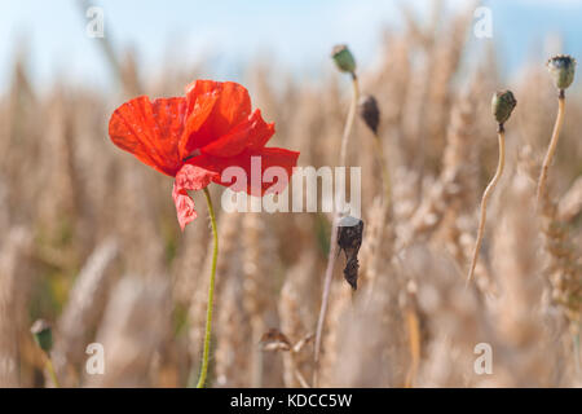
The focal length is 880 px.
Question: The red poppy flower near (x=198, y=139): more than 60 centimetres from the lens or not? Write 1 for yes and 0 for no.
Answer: 0

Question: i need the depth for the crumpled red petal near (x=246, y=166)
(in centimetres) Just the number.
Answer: 30.3

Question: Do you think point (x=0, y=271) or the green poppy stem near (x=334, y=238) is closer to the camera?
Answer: green poppy stem near (x=334, y=238)

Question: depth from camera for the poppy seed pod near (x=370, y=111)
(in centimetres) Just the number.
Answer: 37.1

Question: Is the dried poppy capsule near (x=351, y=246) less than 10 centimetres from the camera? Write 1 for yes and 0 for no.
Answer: 0

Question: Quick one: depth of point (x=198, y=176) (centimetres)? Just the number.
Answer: 29.0

